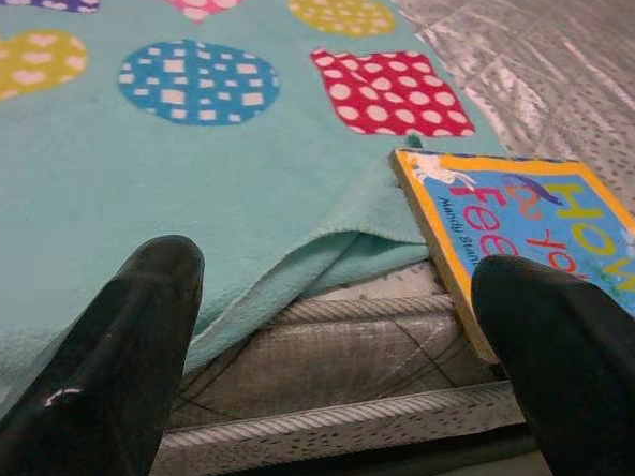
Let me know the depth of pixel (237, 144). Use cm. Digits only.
31.6
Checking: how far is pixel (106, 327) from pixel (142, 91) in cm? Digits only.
32.3
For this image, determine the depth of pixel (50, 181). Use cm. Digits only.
25.6
